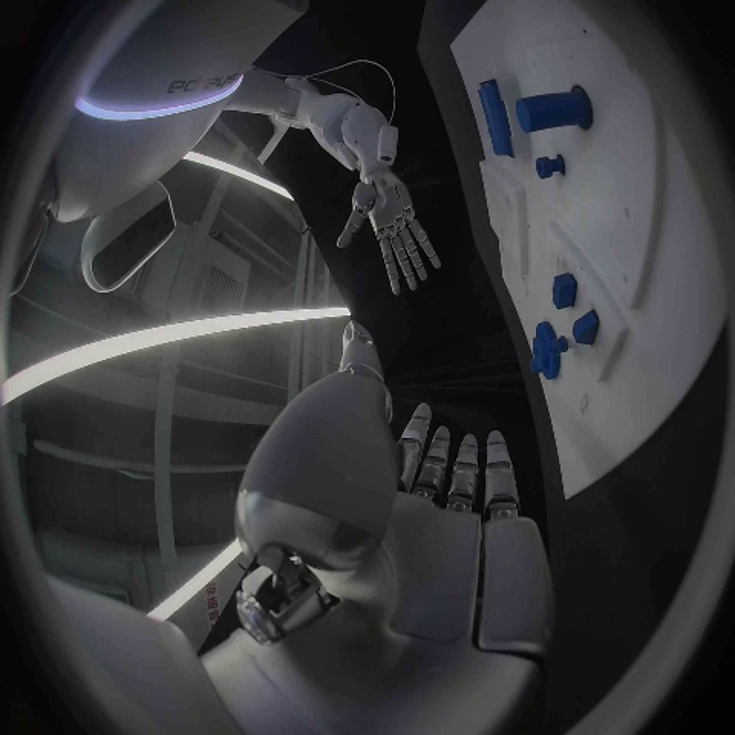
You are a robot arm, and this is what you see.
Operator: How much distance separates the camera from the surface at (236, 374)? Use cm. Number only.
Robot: 219.8
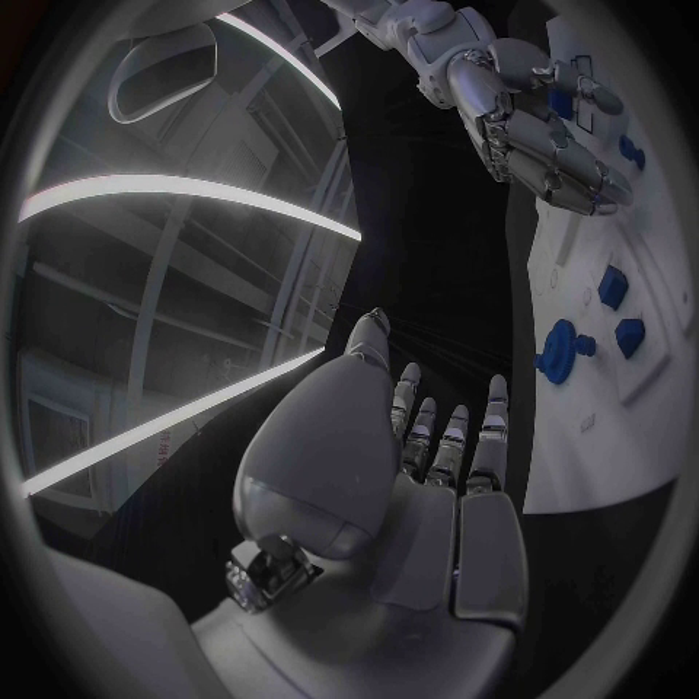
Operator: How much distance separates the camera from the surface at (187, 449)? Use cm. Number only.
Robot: 77.8
